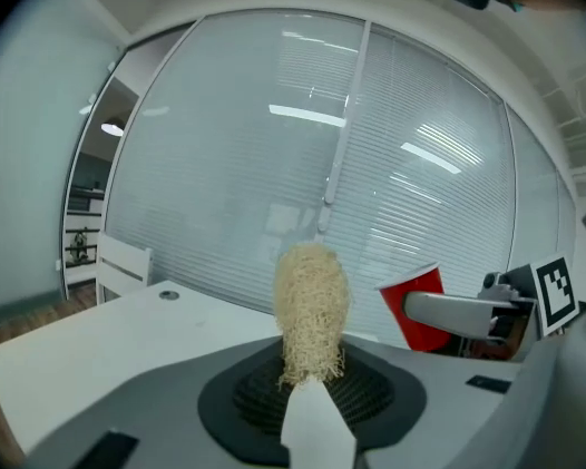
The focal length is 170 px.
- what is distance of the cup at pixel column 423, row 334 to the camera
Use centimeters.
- 10 centimeters or so.
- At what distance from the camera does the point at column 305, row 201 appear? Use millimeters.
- Close to 574 millimeters.
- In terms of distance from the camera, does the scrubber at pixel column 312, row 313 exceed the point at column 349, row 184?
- No
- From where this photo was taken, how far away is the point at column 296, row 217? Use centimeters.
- The depth is 58 centimeters.
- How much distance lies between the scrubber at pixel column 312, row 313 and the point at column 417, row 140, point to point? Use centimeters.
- I get 80 centimeters.
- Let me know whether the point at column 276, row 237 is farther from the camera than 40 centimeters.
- Yes
